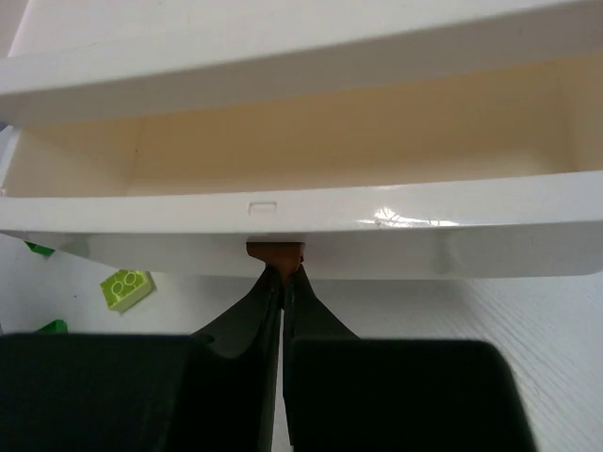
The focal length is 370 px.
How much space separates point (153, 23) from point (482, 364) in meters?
0.156

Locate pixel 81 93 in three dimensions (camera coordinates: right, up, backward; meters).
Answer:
(-0.077, 0.048, -0.128)

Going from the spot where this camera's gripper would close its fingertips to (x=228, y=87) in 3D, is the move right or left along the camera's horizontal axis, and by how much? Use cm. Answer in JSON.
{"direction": "left", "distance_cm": 1.7}

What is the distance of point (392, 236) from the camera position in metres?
0.108

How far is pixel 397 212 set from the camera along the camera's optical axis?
0.333 feet

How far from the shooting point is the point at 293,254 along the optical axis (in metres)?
0.124

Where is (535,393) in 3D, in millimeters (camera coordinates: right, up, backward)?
(171, -118, -266)

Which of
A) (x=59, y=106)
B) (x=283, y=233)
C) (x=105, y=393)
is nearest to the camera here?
(x=105, y=393)

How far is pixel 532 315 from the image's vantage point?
11.14 inches

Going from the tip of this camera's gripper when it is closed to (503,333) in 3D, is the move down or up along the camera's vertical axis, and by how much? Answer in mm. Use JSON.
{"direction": "down", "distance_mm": 63}

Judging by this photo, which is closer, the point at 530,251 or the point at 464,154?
the point at 530,251

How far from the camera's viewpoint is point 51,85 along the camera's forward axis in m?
0.126

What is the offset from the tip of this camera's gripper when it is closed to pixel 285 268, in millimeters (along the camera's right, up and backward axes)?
(1, 4, 23)

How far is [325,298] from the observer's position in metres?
0.329

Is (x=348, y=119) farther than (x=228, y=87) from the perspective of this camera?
Yes

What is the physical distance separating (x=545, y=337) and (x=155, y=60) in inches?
12.26

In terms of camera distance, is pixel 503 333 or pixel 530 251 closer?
pixel 530 251

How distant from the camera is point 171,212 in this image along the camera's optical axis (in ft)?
0.389

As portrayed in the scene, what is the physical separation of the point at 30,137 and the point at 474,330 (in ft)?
1.018

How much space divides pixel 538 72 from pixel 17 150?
23.6 cm

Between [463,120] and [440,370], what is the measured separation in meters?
0.173

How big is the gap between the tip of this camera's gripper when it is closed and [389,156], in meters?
0.080

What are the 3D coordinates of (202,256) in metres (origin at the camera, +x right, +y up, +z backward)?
(-0.040, -0.010, -0.148)

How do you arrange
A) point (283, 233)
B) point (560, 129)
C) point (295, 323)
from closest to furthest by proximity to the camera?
point (295, 323)
point (283, 233)
point (560, 129)

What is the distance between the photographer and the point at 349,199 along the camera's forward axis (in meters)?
0.106

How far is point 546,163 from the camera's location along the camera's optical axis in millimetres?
162

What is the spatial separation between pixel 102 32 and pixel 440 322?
0.290 meters
